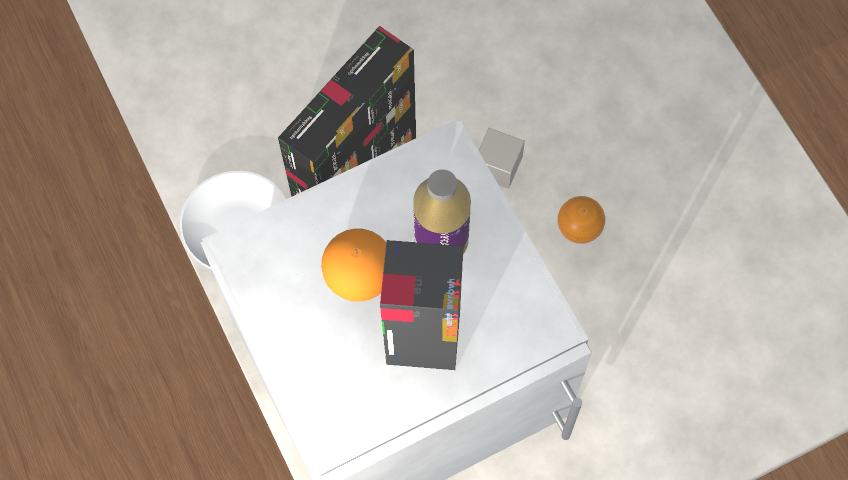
Operator: how far away is the cube at (x=502, y=155) from the camera in this shot
[m] No need to be exact.
Robot: 1.9 meters
Operator: I'd like the distance from the camera to the bottle at (x=442, y=210). [m] No need to be exact.
Robot: 1.5 meters
Operator: How far is the box at (x=421, y=304) from where the picture was taken in m? No need to be exact.
Robot: 1.4 meters
Operator: The spot at pixel (x=10, y=142) is less than 4 meters from camera, true? (yes/no)
Robot: Yes
